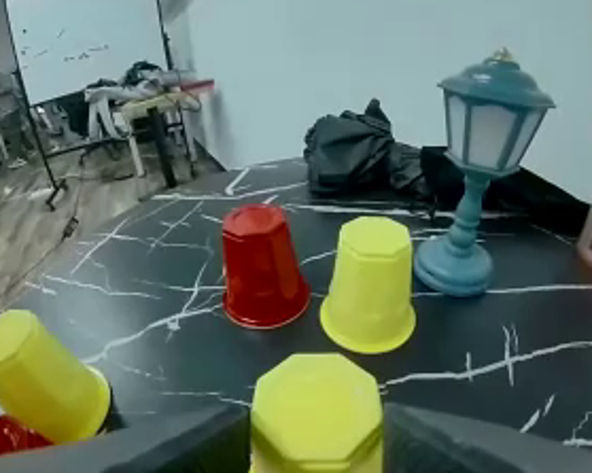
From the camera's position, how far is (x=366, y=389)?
0.113 metres

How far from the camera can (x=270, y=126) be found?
1.419 meters

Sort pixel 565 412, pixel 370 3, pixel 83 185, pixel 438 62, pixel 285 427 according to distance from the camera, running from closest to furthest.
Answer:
1. pixel 285 427
2. pixel 565 412
3. pixel 438 62
4. pixel 370 3
5. pixel 83 185

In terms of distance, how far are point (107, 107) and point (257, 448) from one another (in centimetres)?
198.5

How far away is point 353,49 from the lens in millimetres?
773

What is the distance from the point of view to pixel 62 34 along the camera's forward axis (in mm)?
1977

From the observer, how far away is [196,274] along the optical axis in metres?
0.307

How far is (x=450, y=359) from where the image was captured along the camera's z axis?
0.664ft

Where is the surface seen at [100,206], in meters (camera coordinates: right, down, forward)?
(-1.478, -0.236, 2.237)

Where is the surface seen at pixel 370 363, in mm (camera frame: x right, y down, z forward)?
(51, 88, 208)

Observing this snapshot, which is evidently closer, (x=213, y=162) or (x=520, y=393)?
(x=520, y=393)

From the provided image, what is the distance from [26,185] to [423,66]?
394.8cm

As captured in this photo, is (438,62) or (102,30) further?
(102,30)

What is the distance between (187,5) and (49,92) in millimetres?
1288

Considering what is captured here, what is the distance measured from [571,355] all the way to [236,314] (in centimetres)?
26.8

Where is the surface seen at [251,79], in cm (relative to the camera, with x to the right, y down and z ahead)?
(-21.8, -75.7, 146.4)

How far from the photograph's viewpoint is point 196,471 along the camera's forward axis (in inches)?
3.01

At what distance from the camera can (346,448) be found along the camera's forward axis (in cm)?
9.9

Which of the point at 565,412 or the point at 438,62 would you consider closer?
the point at 565,412

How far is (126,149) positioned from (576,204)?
386.9 cm

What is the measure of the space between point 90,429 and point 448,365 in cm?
24.4

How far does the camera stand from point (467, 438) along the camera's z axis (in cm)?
7.2

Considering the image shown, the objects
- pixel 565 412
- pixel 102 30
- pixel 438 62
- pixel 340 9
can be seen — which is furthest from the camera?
pixel 102 30
